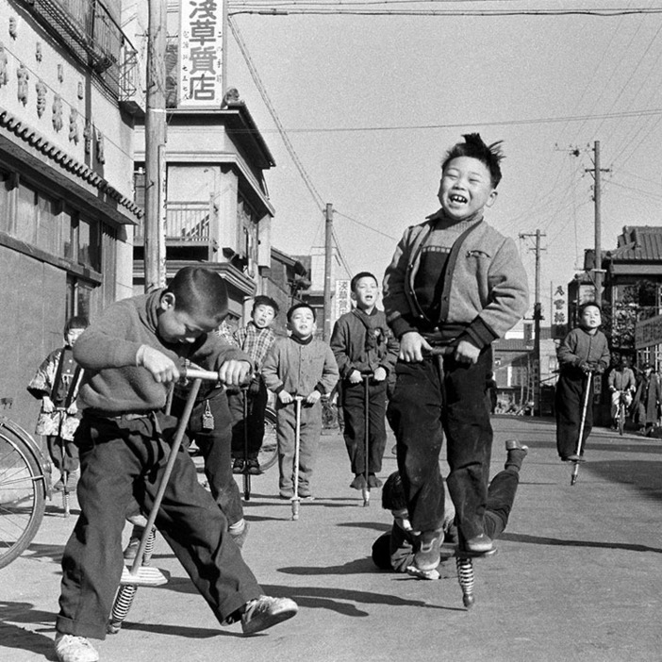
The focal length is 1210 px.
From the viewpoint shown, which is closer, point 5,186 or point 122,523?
point 122,523

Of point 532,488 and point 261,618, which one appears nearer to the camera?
point 261,618

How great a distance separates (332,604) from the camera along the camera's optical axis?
5531mm

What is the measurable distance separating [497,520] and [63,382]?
5185mm

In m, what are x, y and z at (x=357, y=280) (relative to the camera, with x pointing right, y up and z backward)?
(0.23, 0.43, -10.23)

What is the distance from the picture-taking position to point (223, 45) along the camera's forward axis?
1072 inches

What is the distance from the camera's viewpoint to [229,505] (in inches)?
274

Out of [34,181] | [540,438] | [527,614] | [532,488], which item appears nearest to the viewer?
[527,614]

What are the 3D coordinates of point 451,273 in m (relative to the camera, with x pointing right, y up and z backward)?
(0.51, 0.25, -5.14)

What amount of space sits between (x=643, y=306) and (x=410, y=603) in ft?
173

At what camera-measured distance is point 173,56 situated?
35188mm

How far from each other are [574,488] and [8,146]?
6.90 m

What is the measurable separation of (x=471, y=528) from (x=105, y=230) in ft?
47.9

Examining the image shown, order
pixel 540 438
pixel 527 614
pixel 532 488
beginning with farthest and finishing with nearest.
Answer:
pixel 540 438, pixel 532 488, pixel 527 614

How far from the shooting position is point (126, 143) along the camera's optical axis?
2033cm

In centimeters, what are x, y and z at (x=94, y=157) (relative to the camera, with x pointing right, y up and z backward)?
(-350, 256, -1786)

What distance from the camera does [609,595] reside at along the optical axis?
18.5ft

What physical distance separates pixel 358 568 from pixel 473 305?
6.80 ft

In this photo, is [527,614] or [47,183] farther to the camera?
[47,183]

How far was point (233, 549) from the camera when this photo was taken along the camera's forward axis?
15.0 ft

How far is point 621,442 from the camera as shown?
24.3 m

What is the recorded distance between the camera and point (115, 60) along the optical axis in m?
18.5

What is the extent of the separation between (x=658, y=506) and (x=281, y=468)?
317cm
